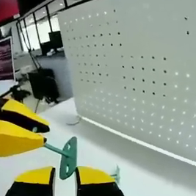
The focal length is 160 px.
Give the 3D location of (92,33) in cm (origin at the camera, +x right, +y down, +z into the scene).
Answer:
(-1.0, -16.5, 37.4)

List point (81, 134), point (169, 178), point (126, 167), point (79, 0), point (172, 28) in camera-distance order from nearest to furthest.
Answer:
point (172, 28)
point (169, 178)
point (126, 167)
point (81, 134)
point (79, 0)

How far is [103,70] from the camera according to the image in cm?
40.4

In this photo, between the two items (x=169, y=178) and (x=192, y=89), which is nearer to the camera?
(x=192, y=89)

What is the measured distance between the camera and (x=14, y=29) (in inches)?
199.08

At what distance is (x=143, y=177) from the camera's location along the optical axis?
30.5cm

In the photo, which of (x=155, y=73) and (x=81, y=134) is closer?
(x=155, y=73)

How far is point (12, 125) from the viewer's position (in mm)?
104

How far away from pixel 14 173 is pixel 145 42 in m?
0.440

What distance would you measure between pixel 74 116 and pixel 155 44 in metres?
0.405

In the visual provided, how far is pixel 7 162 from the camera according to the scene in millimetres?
364

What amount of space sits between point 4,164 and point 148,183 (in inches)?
15.08

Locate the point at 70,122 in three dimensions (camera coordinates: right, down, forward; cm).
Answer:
(-9.6, 8.8, 54.8)

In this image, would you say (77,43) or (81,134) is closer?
(77,43)

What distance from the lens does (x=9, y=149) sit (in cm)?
10.0

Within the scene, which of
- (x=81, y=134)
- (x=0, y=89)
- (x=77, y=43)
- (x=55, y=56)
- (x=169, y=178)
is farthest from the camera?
(x=55, y=56)

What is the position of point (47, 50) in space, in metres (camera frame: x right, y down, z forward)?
(-0.940, -0.903, 2.747)

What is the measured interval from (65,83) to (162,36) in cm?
229.7

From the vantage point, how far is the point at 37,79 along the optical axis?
8.366 ft

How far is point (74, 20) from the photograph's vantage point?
393mm

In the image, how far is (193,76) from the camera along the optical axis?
0.822 ft

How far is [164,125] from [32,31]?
600.8 centimetres

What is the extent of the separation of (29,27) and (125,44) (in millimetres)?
6045
